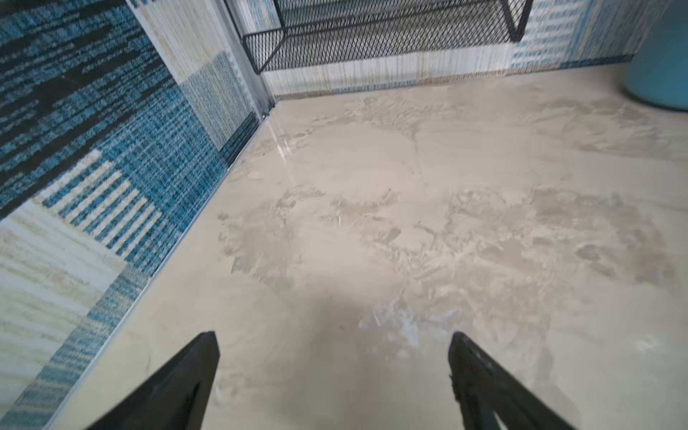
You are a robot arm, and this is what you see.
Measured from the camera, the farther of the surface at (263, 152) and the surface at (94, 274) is the surface at (263, 152).
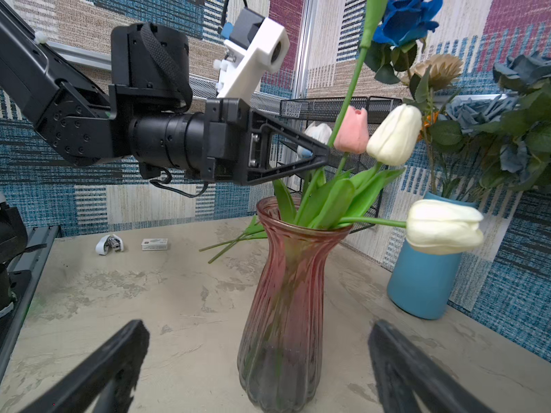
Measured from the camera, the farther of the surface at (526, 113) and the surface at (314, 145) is the surface at (526, 113).
